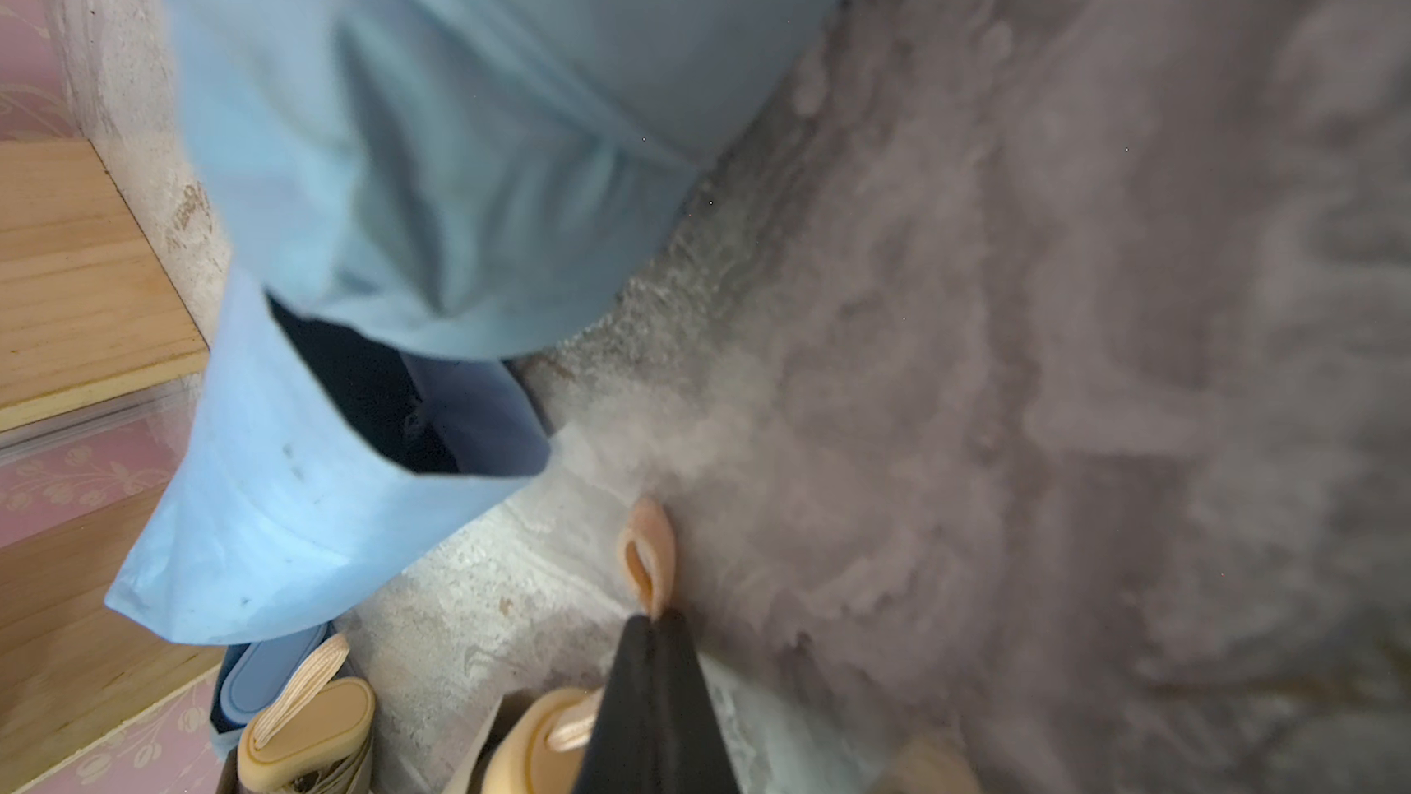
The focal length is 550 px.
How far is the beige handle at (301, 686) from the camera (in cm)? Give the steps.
Real size ≈ 5.9 cm
Opposite edges: (251, 739), (346, 639)
Size in pixels = sqrt((346 - 251)^2 + (739 - 639)^2) = 138 px
Depth = focal length * real size / size in pixels = 550 * 5.9 / 138 = 23.5 cm
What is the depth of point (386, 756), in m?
0.299
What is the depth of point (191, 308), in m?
0.301
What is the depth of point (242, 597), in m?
0.134
